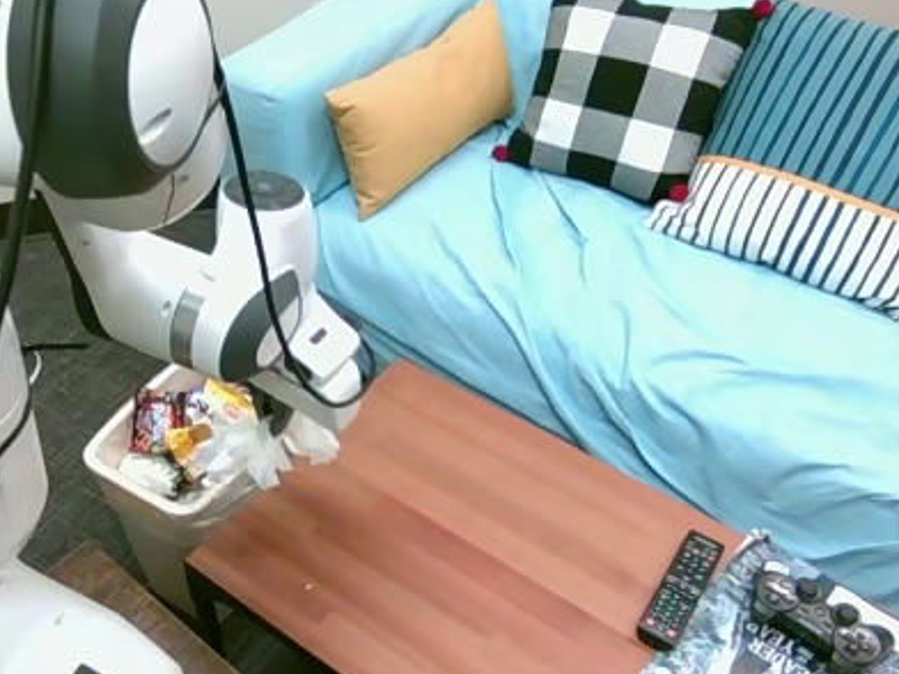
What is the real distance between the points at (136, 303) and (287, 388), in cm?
22.6
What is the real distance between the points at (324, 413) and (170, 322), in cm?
22.7
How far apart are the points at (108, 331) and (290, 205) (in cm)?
18.6
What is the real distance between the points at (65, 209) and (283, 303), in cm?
19.5
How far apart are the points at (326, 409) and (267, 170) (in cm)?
24.5
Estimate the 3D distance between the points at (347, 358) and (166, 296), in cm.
21.3
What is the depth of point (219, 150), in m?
0.525
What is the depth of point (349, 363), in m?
0.871
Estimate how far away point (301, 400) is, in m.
0.913
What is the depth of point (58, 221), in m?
0.643
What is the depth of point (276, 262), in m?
0.744
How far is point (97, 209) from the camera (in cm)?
56.3
